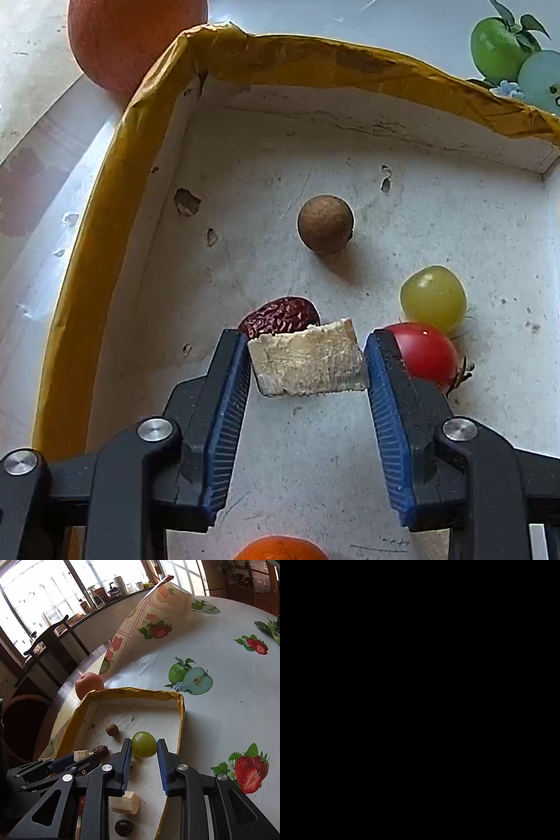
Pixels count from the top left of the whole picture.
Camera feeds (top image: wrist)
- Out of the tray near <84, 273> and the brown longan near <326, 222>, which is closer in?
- the tray
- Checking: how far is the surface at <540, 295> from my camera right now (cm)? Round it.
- 18 cm
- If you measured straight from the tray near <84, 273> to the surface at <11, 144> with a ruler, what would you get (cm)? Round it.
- 16 cm
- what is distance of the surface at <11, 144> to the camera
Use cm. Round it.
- 23 cm
